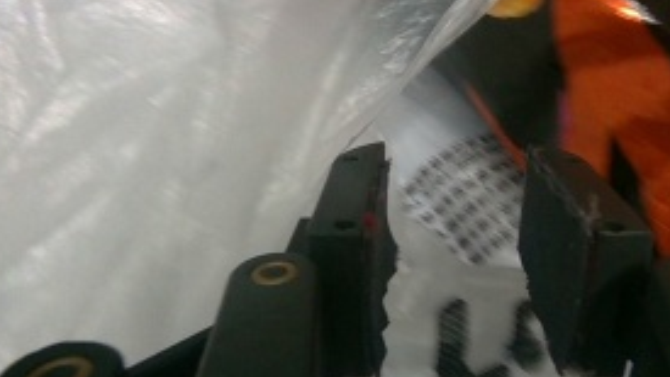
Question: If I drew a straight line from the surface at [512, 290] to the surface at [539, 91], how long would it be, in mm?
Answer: ~50 millimeters

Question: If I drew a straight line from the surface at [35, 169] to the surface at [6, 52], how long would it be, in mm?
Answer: ~51 millimeters

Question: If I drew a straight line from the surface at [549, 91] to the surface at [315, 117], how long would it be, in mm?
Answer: ~70 millimeters

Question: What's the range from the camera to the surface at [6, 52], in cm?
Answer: ~19.0 centimeters

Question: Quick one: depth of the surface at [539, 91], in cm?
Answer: ~11.0 centimeters

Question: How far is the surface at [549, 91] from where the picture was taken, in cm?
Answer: ~10.8 centimeters

